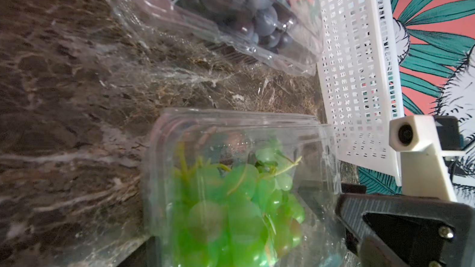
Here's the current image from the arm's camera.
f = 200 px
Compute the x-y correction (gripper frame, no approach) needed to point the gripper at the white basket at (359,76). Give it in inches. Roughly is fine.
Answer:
It's 6 in right and 1 in up in the gripper's frame.
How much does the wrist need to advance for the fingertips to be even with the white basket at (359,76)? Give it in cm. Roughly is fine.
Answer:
The white basket at (359,76): 23 cm.
